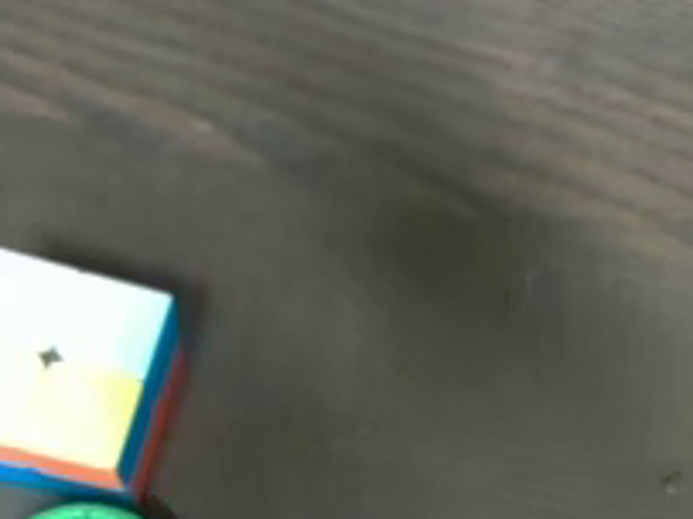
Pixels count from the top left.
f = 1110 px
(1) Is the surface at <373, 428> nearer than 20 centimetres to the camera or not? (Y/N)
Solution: N
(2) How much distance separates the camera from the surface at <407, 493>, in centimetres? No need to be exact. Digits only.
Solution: 34
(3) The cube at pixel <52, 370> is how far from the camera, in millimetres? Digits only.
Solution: 292
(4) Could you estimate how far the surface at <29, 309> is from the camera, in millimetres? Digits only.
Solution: 298
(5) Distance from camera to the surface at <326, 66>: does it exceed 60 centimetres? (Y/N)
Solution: N
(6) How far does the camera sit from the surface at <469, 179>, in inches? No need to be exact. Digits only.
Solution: 15
